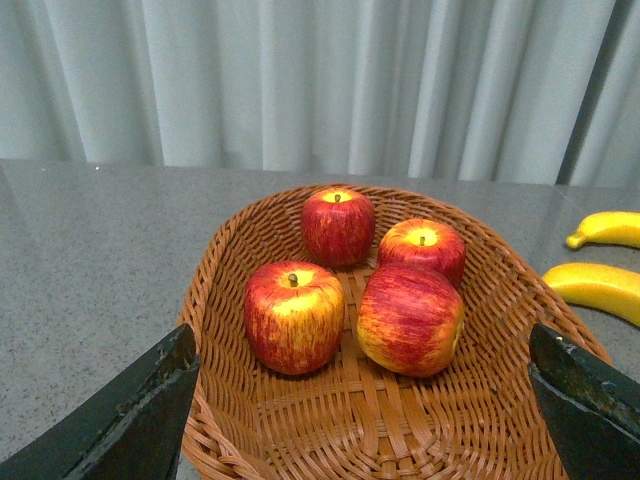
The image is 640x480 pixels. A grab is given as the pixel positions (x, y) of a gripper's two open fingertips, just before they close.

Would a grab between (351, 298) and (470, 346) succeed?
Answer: Yes

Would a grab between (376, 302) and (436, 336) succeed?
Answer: No

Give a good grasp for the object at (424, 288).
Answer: [[358, 293], [460, 348]]

